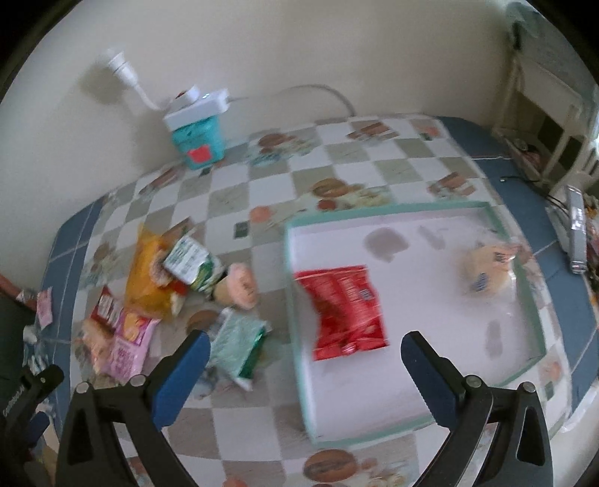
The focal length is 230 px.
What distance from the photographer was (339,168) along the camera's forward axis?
0.332 metres

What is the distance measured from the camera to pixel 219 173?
1.178 feet

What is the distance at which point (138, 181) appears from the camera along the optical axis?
1.280 ft

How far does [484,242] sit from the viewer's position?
243mm

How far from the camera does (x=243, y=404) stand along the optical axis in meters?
0.196

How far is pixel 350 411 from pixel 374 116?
50.0cm

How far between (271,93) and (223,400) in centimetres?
47.9

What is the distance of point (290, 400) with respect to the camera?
0.196 m

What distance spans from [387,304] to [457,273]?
0.336 ft

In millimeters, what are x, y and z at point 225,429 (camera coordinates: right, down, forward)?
(-80, 170, 183)

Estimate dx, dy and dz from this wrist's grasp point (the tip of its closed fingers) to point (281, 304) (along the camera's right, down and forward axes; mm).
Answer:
(-25, 6, 114)

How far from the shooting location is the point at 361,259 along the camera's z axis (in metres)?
0.255

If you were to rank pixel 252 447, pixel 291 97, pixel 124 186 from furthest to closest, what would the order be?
pixel 124 186 → pixel 291 97 → pixel 252 447

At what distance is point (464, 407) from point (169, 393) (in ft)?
0.340

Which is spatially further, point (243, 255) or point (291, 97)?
point (291, 97)

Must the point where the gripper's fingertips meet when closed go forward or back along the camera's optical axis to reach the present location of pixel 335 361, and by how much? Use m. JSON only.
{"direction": "forward", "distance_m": 0.078}

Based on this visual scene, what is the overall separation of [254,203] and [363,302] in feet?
0.681

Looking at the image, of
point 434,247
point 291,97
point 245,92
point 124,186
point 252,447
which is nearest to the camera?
point 252,447

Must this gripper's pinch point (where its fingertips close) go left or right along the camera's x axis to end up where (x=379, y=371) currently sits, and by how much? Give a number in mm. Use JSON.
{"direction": "right", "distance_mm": 72}

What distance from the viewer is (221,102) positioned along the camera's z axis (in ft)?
0.928

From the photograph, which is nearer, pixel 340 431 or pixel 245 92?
pixel 340 431

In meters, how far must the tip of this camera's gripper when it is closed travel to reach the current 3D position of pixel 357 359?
0.108

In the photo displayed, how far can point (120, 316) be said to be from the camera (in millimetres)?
213

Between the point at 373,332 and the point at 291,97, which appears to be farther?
the point at 291,97

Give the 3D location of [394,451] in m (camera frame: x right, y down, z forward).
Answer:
(0.089, 0.184, 0.157)

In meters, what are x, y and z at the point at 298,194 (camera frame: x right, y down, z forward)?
(-0.007, -0.096, 0.312)

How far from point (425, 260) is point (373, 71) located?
1.248ft
